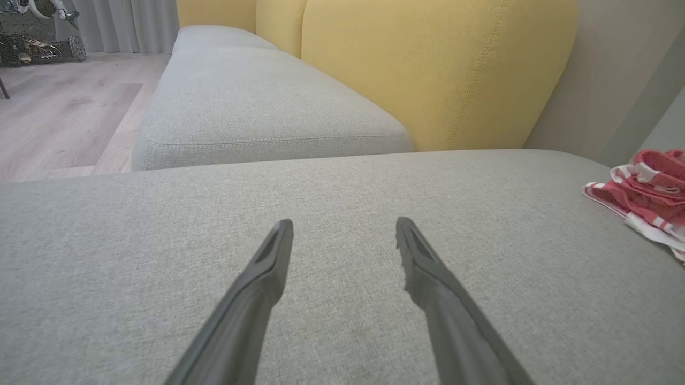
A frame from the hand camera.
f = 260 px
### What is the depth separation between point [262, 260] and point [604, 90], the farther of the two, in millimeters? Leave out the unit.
467

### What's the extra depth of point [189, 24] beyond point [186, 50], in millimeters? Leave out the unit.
1124

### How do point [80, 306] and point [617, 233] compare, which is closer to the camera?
point [80, 306]

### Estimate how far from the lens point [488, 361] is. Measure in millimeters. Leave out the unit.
52

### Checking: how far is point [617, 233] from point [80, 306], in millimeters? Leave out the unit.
448

